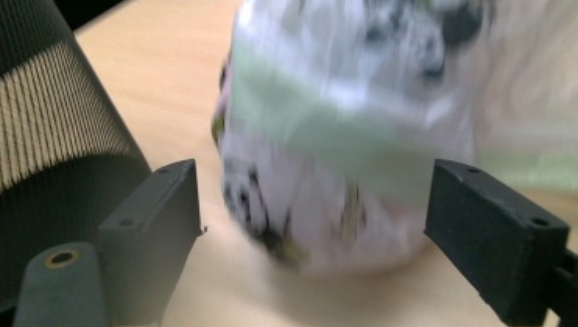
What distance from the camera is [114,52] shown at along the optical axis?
0.472m

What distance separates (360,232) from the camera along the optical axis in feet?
0.520

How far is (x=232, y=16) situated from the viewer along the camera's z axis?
48.3 centimetres

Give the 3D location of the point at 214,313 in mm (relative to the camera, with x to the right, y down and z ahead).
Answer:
(-45, 90, 202)

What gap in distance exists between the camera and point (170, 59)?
427mm

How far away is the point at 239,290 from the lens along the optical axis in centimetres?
20.9

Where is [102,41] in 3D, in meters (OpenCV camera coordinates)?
(-0.285, -0.186, 0.504)

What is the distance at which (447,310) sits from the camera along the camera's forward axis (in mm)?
184

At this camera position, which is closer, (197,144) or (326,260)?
(326,260)

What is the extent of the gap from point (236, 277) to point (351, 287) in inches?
2.83

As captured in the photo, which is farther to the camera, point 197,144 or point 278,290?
point 197,144

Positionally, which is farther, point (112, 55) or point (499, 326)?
point (112, 55)

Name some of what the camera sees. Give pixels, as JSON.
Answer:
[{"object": "bags", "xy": [343, 120]}, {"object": "bin", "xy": [24, 120]}]

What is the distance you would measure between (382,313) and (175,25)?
0.476 metres

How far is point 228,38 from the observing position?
0.438m

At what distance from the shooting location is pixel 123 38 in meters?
0.496

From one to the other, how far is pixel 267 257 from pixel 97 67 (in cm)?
38.4

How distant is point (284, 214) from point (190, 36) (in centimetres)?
38.6
